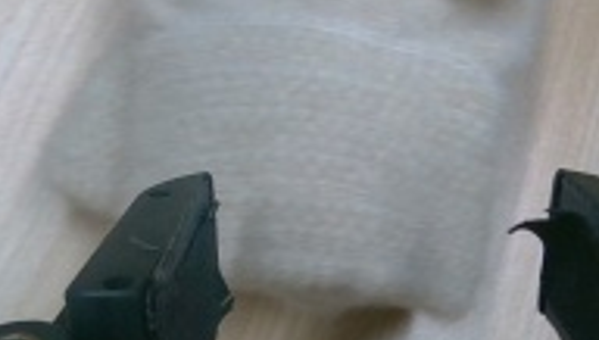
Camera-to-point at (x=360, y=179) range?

14.5 centimetres

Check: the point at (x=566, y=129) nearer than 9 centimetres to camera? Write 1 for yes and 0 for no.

0

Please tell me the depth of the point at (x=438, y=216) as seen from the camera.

15.1 centimetres

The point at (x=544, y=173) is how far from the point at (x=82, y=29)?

12.2 centimetres

